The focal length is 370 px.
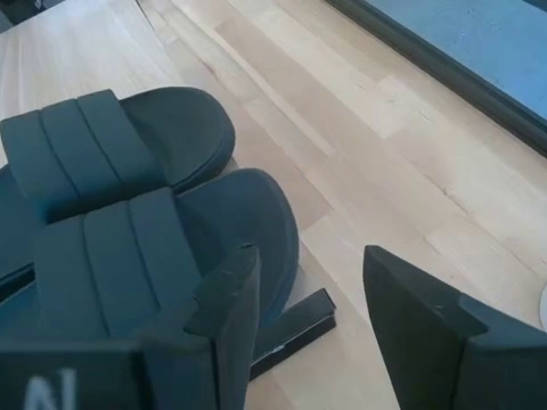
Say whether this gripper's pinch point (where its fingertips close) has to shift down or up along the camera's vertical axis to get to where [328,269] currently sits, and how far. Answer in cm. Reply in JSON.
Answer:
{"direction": "down", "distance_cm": 4.4}

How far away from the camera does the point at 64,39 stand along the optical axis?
37.2 cm

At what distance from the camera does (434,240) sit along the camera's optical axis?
1.157ft

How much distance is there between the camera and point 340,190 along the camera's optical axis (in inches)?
15.55

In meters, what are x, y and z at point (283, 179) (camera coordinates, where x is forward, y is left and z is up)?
(0.415, -0.011, 0.029)

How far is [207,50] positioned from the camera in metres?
0.534

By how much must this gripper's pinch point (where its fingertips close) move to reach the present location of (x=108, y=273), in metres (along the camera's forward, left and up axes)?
(0.039, 0.078, -0.009)

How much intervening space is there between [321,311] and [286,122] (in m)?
0.229

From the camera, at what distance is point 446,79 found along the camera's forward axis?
42.4 cm

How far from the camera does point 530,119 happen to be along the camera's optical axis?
37.6 cm

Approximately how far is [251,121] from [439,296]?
0.411 metres

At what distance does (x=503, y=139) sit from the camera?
0.384 meters

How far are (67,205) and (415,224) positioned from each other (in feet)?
0.993

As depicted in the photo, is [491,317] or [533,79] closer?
[491,317]

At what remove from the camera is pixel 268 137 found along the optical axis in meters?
0.445

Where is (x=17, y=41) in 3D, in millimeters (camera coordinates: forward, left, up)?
(386, 265, 170)

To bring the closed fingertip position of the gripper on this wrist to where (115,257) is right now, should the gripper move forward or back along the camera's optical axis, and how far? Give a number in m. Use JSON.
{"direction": "forward", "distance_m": 0.042}

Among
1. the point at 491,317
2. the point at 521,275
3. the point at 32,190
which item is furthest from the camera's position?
the point at 521,275

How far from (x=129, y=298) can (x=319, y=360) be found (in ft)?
0.754

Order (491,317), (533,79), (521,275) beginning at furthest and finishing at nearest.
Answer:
(533,79) > (521,275) > (491,317)

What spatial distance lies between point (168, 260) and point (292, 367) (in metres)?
0.222

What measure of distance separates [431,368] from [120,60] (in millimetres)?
360

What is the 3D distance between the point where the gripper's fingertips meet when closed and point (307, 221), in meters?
0.279

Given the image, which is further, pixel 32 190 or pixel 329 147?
pixel 329 147

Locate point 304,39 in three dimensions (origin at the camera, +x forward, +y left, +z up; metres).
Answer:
(0.507, -0.043, 0.228)

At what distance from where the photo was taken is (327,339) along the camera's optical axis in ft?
1.089
